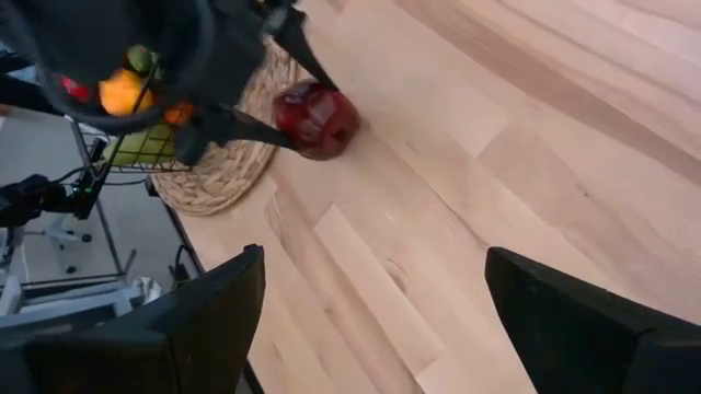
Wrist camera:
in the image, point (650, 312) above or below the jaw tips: below
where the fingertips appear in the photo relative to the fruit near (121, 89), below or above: below
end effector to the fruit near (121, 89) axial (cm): 34
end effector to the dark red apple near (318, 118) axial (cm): 23
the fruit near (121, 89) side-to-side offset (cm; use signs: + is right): -28
